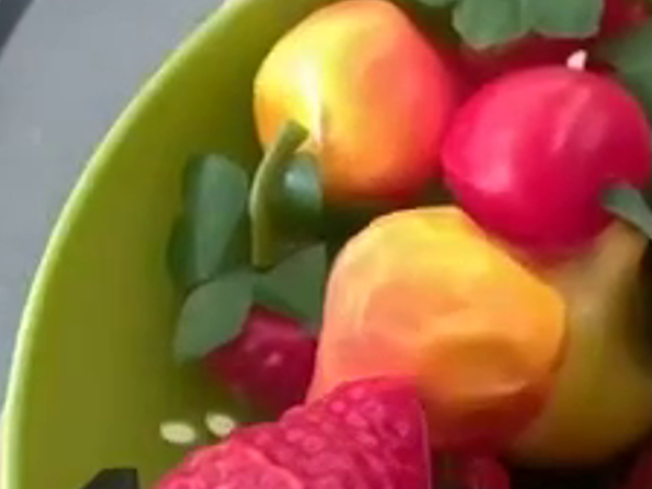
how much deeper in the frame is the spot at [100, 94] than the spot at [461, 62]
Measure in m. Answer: 1.393
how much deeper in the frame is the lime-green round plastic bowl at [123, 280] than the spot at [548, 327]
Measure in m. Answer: 0.021
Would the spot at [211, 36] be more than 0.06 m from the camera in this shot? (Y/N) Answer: Y
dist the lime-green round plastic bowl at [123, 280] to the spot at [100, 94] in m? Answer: 1.455
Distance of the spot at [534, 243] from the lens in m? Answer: 0.125
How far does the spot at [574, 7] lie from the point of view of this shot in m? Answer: 0.135
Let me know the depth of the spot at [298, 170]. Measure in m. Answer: 0.134
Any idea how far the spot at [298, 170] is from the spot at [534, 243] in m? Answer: 0.033
